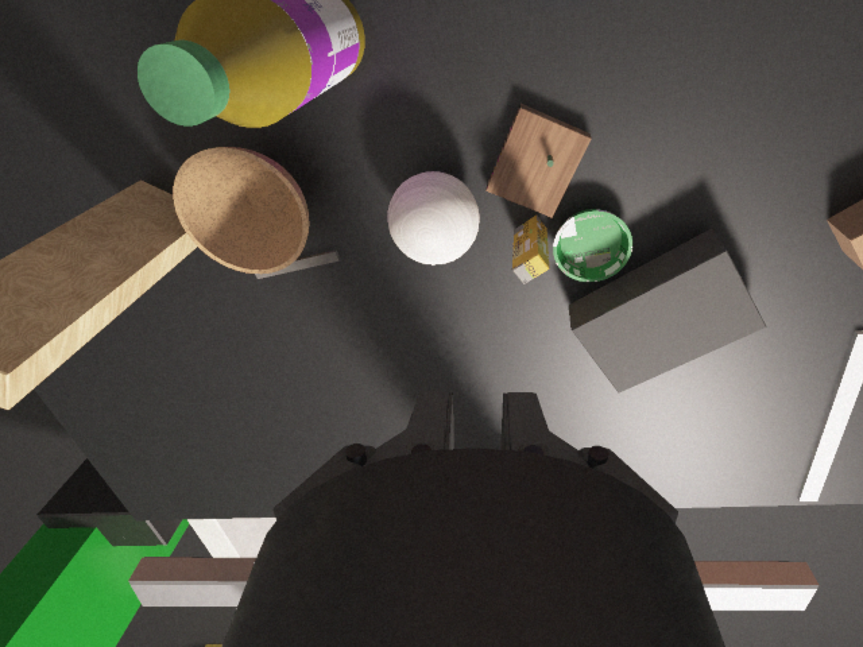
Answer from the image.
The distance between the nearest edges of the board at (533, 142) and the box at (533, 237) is 0.7 centimetres.
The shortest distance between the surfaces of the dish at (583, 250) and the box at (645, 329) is 1.4 centimetres.
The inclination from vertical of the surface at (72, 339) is 0°.
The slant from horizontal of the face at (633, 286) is 90°.
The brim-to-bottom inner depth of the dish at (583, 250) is 1.3 centimetres.
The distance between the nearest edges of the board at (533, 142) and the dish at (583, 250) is 1.0 centimetres.
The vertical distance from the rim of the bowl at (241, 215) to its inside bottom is 4.7 centimetres.
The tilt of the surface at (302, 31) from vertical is 0°.
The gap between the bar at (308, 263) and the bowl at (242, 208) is 3.0 centimetres.
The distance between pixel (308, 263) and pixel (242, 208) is 6.6 centimetres.
